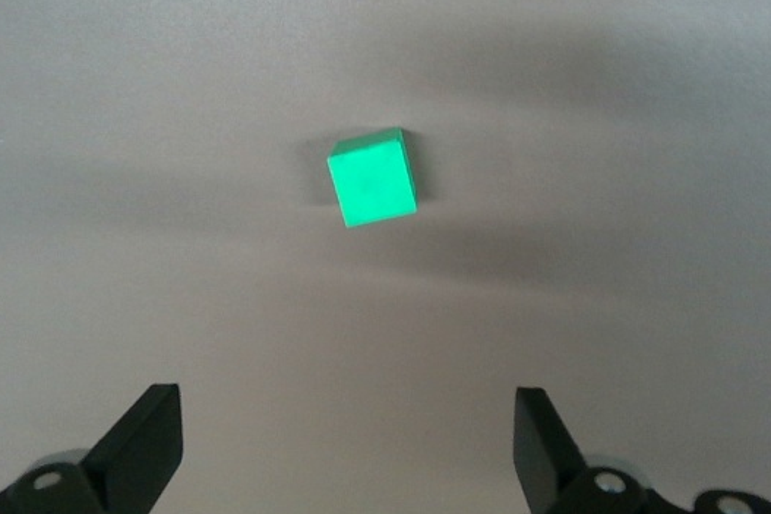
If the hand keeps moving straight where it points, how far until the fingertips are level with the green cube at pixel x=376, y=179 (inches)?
3.8 in.
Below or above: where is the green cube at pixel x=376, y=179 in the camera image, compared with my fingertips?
Above.
